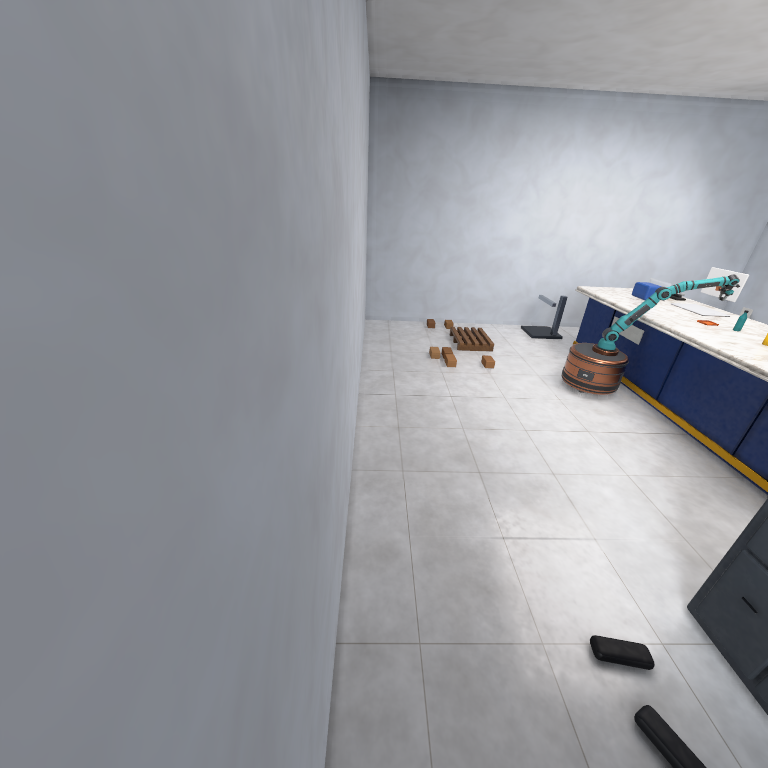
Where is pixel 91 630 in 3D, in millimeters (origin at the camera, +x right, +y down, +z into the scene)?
(-141, 119, 171)

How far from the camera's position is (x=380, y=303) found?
597.2cm

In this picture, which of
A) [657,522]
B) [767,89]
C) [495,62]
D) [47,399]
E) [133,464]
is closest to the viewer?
[47,399]

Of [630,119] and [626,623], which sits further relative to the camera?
[630,119]

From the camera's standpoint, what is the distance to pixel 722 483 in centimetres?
279.1

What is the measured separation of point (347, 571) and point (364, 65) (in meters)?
3.83

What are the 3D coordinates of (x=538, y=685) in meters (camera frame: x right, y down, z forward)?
(0.685, 1.336, 1.568)

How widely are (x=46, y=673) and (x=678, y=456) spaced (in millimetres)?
4014

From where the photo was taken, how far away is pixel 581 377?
394.1cm

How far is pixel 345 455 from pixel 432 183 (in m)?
4.69

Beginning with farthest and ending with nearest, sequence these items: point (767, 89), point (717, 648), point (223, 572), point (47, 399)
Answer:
point (767, 89) > point (717, 648) > point (223, 572) > point (47, 399)

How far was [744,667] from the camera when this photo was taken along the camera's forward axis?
5.186ft

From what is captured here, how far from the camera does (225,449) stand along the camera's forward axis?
0.32m

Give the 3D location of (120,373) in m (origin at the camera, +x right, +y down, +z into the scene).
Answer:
(-0.138, -0.005, 0.185)

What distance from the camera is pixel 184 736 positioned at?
10.38 inches

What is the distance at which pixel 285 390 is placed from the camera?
1.787ft

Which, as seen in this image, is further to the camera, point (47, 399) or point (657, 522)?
point (657, 522)

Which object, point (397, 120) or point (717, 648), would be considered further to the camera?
point (397, 120)

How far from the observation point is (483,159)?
503.1cm

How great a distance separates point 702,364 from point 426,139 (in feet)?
14.12

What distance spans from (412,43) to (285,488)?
15.330 feet

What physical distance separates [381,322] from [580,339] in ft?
9.99

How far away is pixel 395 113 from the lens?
15.633 ft
